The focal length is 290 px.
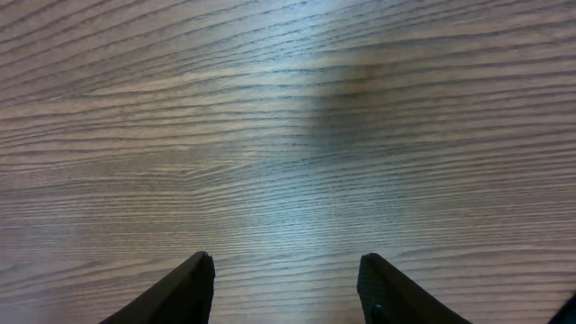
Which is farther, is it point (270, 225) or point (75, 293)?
point (75, 293)

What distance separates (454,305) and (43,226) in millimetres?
397

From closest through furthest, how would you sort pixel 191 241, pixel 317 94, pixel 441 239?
pixel 317 94, pixel 441 239, pixel 191 241

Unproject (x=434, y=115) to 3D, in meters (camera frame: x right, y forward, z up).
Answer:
(0.097, 0.189, 0.029)

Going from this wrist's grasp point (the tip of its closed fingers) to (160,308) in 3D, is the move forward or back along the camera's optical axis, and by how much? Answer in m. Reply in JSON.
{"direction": "back", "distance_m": 0.036}

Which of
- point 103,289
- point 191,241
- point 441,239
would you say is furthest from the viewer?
point 103,289

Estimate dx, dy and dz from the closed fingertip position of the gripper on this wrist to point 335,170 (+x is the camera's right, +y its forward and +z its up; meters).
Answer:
(0.037, 0.122, 0.028)

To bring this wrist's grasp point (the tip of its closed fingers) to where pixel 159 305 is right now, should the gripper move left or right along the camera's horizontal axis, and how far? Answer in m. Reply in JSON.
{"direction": "left", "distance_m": 0.026}

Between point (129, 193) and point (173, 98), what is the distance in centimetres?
10.3

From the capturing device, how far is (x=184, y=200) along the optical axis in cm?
24.9

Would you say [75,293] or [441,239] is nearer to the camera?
[441,239]

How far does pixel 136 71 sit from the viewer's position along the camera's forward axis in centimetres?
20.7

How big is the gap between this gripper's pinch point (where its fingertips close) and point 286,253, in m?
0.168

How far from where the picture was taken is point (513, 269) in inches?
8.99

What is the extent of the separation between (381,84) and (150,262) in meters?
0.266

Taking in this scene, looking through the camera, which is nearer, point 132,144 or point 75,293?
point 132,144

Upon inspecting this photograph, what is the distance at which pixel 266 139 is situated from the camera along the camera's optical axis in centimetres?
21.4

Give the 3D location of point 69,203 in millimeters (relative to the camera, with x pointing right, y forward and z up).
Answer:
(-203, 272, -40)

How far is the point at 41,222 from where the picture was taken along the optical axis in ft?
0.945

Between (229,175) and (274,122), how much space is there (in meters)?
0.057

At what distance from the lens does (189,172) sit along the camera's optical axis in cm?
23.7

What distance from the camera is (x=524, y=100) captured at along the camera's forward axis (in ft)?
0.582

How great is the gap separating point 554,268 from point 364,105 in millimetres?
198

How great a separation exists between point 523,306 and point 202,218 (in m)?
0.281

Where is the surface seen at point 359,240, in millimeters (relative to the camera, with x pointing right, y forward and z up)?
(61, 239, -66)

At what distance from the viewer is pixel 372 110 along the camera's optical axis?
0.636 feet

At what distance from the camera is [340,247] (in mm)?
245
